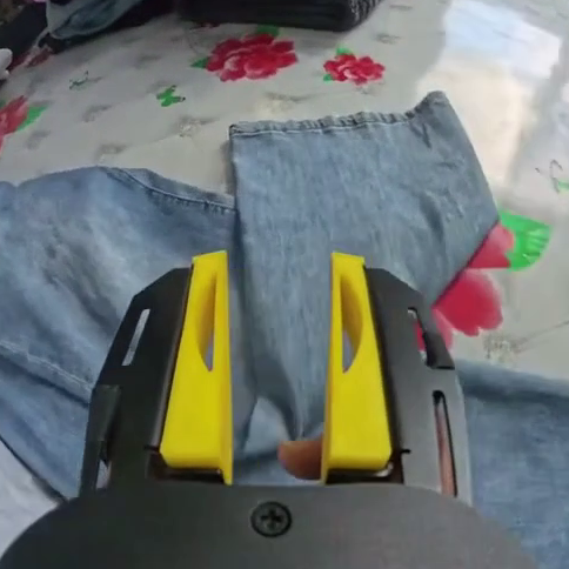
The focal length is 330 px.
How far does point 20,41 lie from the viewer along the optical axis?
0.59 meters

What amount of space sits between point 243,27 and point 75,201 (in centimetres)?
41.7

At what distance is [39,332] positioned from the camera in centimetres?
25.1

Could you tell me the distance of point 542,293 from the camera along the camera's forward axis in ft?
0.84

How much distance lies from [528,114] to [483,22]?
269 mm

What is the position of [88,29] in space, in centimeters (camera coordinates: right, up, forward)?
(-41.4, 54.7, 50.6)

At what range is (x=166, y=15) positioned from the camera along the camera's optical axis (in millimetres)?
530

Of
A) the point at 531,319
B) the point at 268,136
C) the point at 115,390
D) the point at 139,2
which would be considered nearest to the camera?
the point at 115,390

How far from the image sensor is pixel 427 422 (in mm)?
67

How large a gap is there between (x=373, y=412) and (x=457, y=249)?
0.24m

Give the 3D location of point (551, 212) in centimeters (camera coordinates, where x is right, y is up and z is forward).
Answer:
(28.4, 7.0, 28.4)

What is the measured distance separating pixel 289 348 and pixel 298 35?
0.47m

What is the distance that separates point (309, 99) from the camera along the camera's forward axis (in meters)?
0.37

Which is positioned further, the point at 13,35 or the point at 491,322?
the point at 13,35

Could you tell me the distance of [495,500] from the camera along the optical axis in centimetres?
20.1

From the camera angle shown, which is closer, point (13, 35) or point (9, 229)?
point (9, 229)

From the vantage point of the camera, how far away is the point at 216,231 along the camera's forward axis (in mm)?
298

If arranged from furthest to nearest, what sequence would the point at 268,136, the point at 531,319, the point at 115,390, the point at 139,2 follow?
the point at 139,2
the point at 268,136
the point at 531,319
the point at 115,390

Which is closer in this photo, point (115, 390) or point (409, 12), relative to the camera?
point (115, 390)

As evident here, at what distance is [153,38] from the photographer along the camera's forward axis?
0.49 m

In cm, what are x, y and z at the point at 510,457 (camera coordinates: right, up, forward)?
(18.1, -13.8, 21.2)

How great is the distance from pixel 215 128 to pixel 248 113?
0.04m

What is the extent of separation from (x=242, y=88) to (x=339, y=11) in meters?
0.21
